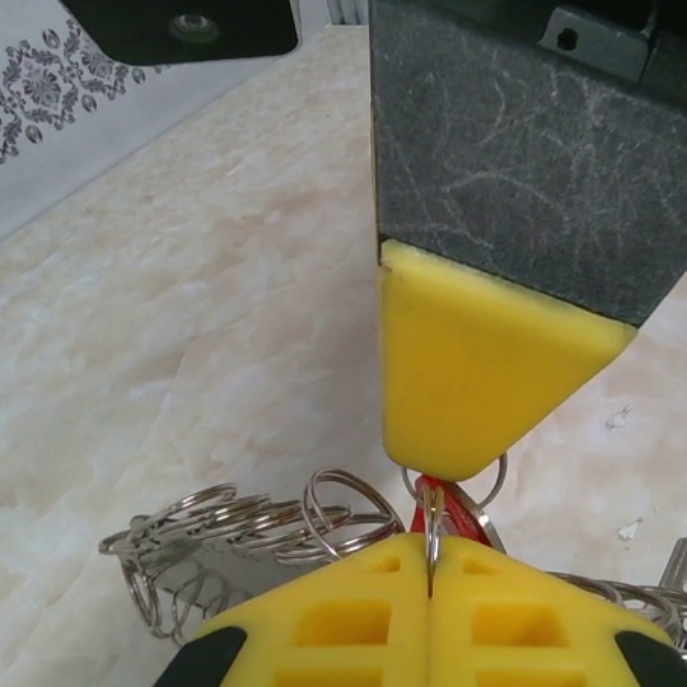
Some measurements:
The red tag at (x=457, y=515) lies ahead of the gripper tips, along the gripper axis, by 0.010 metres.
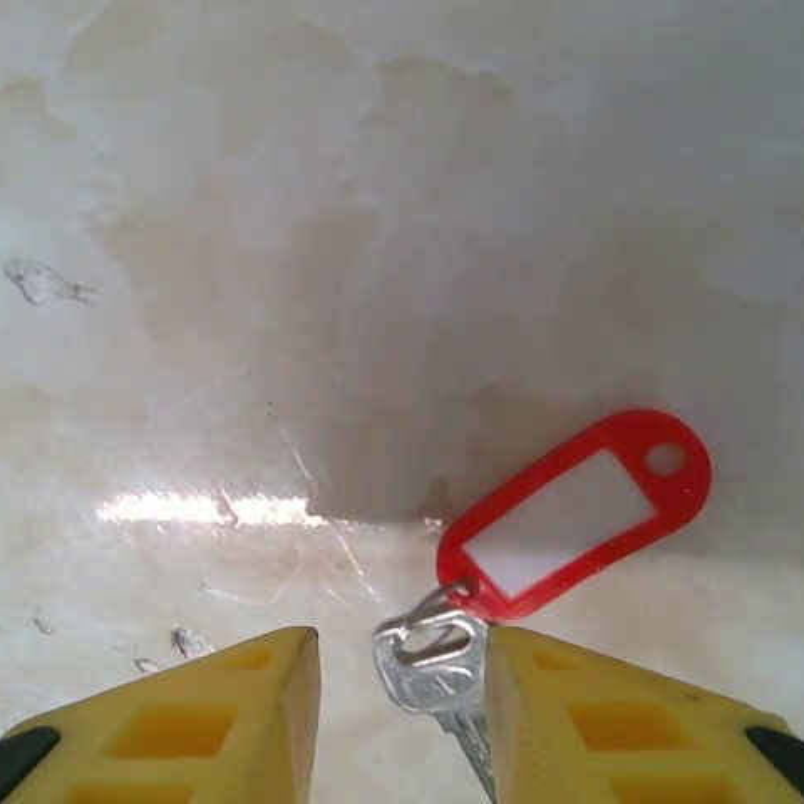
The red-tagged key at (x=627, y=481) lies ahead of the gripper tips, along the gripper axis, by 0.022 metres.
